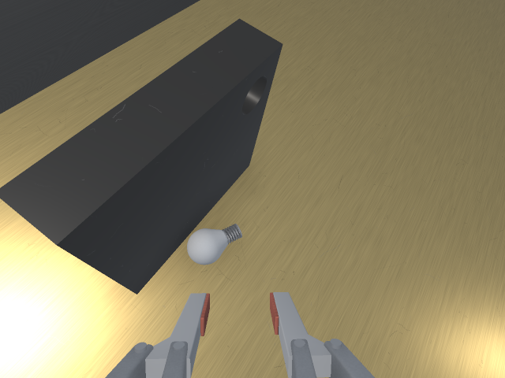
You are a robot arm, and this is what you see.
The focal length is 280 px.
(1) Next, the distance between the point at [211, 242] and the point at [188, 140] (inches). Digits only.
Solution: 4
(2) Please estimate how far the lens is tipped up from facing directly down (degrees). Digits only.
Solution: 29
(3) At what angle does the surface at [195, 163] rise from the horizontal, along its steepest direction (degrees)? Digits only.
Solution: 90
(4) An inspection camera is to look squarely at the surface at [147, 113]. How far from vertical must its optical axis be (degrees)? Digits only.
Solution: 0
